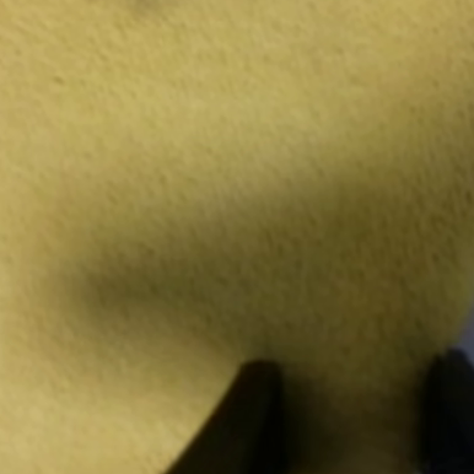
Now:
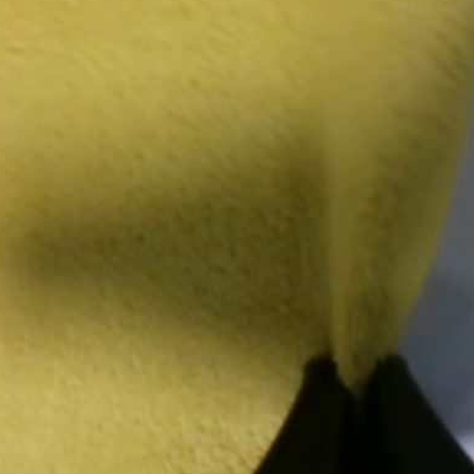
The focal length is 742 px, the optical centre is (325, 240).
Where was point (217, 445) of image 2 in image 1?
out of view
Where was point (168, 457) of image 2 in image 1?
out of view
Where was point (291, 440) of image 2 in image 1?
on the gripper
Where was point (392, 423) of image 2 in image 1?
on the gripper
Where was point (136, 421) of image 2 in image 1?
out of view
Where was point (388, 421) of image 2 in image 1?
on the gripper
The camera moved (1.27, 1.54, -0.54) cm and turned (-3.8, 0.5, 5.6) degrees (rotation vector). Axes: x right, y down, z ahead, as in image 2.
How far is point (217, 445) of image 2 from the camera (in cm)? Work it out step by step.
Same point in image 1: out of view, so can't triangulate
Depth ≈ 11.6 cm
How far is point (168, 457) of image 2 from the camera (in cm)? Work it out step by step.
Same point in image 1: out of view, so can't triangulate
Depth ≈ 11.7 cm
